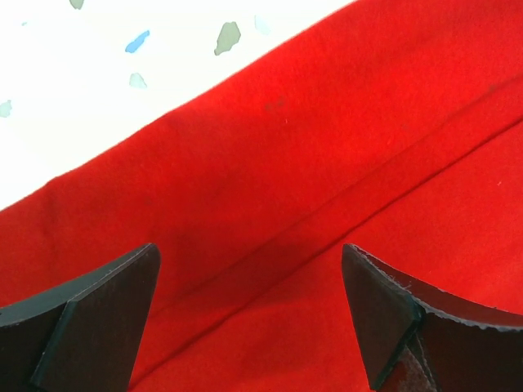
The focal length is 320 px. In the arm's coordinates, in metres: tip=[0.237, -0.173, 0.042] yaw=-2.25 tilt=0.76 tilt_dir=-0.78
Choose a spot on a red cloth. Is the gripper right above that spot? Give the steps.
Red cloth: at (371, 135)
Spot straight below the gripper: (245, 238)
Offset right in the image ~ 0.069 m
Offset up in the image ~ 0.057 m
Image right, in the arm's axes = (cos(yaw), sin(yaw)) = (cos(-2.25), sin(-2.25)) = (-0.628, -0.778)
Image up, in the arm's axes = (-sin(yaw), cos(yaw)) = (0.778, -0.628)
Move = offset right * image right + offset up * image up = 0.069 * (-0.628, -0.778) + 0.057 * (0.778, -0.628) = (0.001, -0.089) m
Goal = tip + move = (0.237, -0.173) + (0.001, -0.089) = (0.238, -0.262) m
Distance to move = sqrt(0.001**2 + (-0.089)**2) = 0.089 m
Lined up (within 0.02 m)? 0.089 >= 0.02, so no
